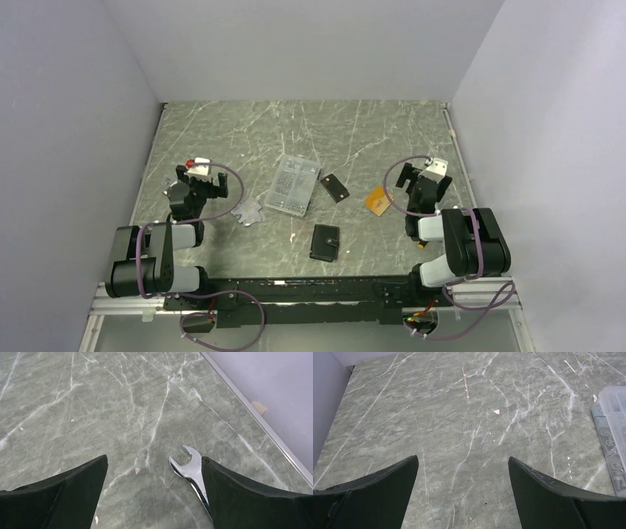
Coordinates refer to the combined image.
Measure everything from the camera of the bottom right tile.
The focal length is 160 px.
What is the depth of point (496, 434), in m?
0.264
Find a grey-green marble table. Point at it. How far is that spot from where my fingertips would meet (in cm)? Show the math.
Where the fingertips would meet: pixel (462, 460), depth: about 14.9 cm
Grey-green marble table: pixel (460, 407), depth: about 30.5 cm
Forward = object depth - fingertip depth = 30.5 - 14.9 = 15.6 cm
Right of the fingertips: about -1.0 cm
Down from the fingertips: about -8.2 cm
Straight-line distance = sqrt(forward^2 + right^2 + down^2) = sqrt(15.6^2 + (-1.0)^2 + (-8.2)^2) = 17.7 cm
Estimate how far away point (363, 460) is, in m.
0.265
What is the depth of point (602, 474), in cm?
21.5
